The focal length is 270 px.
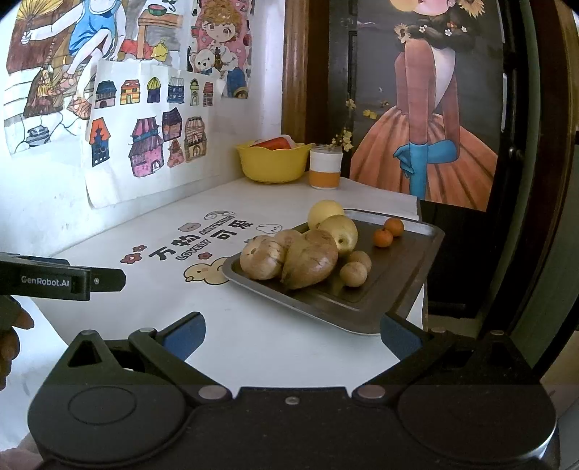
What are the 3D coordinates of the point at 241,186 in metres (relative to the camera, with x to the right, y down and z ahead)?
(-0.127, -0.158, 0.659)

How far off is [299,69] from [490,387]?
83.7cm

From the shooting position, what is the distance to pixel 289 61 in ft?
2.176

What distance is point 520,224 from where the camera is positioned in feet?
2.529

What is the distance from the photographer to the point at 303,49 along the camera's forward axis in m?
0.637

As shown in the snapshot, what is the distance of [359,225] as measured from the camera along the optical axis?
443 millimetres

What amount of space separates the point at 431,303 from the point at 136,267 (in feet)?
3.937

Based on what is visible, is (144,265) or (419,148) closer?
(144,265)

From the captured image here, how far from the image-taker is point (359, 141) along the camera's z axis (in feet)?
3.008

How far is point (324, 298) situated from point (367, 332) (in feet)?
0.239

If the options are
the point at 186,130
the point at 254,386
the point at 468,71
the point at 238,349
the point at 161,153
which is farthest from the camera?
the point at 468,71

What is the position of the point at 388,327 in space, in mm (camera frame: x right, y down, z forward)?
(44, 36, 114)

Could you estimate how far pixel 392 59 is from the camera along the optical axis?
743 mm

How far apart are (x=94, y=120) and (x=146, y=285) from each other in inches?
11.59

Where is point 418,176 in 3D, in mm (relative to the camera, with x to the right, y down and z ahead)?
(473, -271, 910)

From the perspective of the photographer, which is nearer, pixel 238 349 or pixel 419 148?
pixel 238 349

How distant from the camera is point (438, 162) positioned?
0.865 metres

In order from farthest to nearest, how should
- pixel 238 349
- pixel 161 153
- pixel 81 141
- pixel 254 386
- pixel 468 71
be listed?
1. pixel 468 71
2. pixel 161 153
3. pixel 81 141
4. pixel 238 349
5. pixel 254 386

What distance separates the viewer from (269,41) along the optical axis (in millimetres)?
660

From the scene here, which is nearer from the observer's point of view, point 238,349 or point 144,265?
point 238,349

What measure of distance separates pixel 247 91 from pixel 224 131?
0.159 m

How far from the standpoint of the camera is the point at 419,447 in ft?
0.118

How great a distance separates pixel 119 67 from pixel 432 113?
95.0 centimetres
